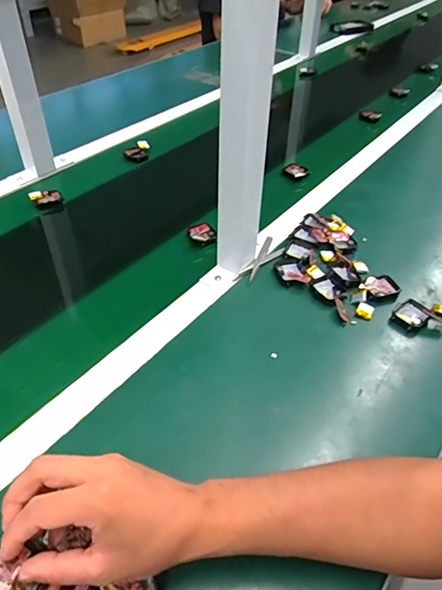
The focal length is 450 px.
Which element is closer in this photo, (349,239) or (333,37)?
(349,239)

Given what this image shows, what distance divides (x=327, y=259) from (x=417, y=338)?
16.0 centimetres

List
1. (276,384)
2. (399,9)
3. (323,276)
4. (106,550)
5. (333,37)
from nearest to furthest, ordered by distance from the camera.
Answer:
1. (106,550)
2. (276,384)
3. (323,276)
4. (333,37)
5. (399,9)

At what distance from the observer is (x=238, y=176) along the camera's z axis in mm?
518

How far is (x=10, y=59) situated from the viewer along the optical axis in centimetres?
66.2

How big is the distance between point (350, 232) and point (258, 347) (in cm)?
25.6

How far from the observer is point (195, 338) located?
0.527 meters

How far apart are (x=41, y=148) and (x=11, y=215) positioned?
0.132 m

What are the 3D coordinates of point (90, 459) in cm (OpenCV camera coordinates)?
(-9.0, 11.4, 31.3)

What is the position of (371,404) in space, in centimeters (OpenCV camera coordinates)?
(15.7, 11.4, 47.0)

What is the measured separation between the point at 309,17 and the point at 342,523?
1.297 metres

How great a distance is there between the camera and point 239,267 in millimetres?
607

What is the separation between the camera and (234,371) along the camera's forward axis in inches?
19.46

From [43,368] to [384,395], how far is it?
37.4 cm

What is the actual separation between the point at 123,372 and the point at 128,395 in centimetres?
2.7

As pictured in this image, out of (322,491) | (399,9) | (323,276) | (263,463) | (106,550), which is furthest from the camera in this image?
(399,9)

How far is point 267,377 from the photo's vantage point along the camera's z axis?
492 mm

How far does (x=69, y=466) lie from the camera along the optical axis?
0.308m

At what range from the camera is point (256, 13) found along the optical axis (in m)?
0.411

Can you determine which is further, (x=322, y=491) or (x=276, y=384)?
(x=276, y=384)

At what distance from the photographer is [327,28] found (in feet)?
4.777

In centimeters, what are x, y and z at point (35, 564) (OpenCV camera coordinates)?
(-12.2, 17.8, 29.8)

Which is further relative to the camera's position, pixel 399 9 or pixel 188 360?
pixel 399 9
